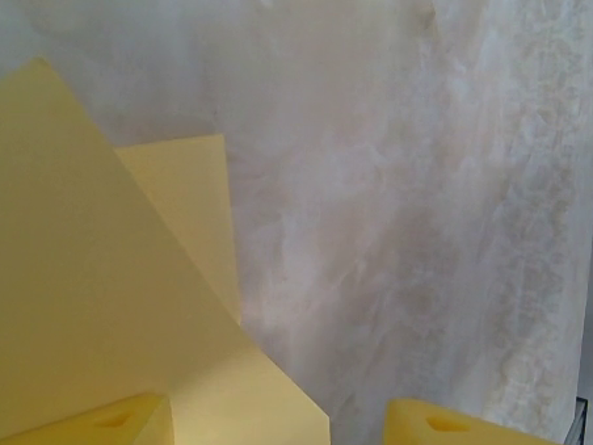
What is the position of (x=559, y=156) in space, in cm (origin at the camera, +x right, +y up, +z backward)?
(17.7, 4.4, -35.4)

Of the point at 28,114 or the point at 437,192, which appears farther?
the point at 437,192

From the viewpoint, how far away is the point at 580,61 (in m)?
0.373

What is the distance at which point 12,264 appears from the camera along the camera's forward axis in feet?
0.247

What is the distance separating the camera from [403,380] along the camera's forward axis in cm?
19.1

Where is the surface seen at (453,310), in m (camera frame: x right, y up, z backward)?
(0.067, -0.038, -0.224)

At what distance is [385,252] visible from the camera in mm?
168

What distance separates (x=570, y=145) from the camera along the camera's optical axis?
1.237 ft

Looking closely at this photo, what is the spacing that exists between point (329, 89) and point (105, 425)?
0.095 metres

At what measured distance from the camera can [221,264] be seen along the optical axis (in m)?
0.110

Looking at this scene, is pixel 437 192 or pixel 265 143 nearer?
pixel 265 143

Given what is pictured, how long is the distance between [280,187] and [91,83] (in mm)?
52

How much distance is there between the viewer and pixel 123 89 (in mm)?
87

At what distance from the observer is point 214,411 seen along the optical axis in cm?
11.0

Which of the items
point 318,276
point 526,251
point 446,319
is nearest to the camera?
point 318,276

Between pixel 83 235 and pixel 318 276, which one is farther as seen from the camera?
pixel 318 276

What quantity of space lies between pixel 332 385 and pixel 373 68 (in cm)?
9.2

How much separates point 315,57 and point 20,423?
0.328ft

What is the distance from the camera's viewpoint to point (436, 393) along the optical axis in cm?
21.8

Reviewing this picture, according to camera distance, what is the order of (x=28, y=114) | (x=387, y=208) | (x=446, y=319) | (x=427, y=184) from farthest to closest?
(x=446, y=319) > (x=427, y=184) > (x=387, y=208) > (x=28, y=114)

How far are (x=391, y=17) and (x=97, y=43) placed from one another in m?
0.100

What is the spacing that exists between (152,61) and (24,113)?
0.083 ft

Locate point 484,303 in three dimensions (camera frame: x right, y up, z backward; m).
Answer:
(0.093, -0.040, -0.259)
